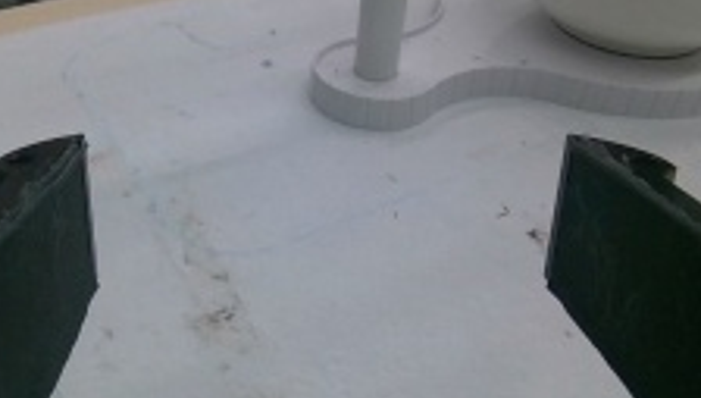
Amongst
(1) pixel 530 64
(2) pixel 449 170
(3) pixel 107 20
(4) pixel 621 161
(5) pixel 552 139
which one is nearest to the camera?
(4) pixel 621 161

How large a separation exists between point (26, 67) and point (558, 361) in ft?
0.891

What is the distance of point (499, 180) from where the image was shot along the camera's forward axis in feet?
0.930

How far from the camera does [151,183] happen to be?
26.2 cm

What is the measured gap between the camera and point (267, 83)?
1.069 feet

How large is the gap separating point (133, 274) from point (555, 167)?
0.580 ft

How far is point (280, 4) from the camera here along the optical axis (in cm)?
39.3

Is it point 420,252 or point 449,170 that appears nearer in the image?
point 420,252

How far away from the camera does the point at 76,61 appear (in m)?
0.327

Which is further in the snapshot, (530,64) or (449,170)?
(530,64)

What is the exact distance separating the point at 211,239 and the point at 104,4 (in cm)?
20.8

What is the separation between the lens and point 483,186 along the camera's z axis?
28.0 cm

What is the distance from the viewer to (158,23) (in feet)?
1.195

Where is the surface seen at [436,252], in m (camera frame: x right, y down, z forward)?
(0.030, 0.019, 0.248)

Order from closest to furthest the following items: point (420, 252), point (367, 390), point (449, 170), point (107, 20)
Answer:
point (367, 390) < point (420, 252) < point (449, 170) < point (107, 20)

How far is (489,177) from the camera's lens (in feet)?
0.936

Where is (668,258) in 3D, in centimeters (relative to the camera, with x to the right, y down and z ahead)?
(3.7, 0.7, 8.7)

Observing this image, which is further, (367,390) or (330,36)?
(330,36)

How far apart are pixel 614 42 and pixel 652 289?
273mm

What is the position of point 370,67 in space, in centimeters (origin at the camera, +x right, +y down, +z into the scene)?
(0.8, -5.9, 30.7)

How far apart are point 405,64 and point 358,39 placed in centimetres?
2.9

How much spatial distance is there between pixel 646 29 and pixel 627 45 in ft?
0.051

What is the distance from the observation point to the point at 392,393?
0.202 m
